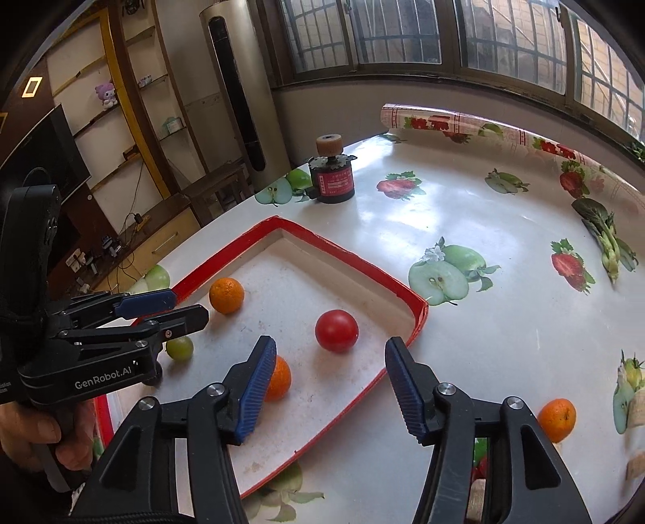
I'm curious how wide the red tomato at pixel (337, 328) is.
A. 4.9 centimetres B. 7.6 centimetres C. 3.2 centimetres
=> C.
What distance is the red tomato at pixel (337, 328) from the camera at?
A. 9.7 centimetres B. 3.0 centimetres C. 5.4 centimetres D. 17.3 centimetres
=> D.
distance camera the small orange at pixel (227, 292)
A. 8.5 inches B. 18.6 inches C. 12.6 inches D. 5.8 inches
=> A.
